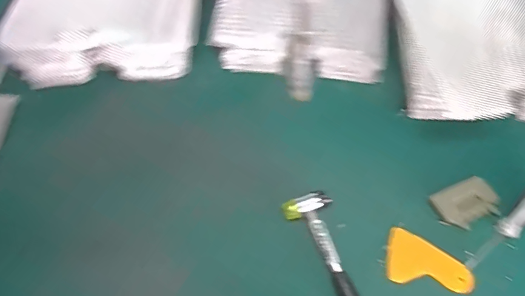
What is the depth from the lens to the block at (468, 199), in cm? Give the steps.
Edges: (440, 216), (494, 191)
Actual size across the view ≈ 8.2 cm
Size in the image = √((494 − 440)² + (216 − 191)²) = 60 px
Focal length ≈ 430 px
Distance from the camera = focal length × actual size ÷ size in the image = 430 × 8.2 ÷ 60 = 58.8 cm
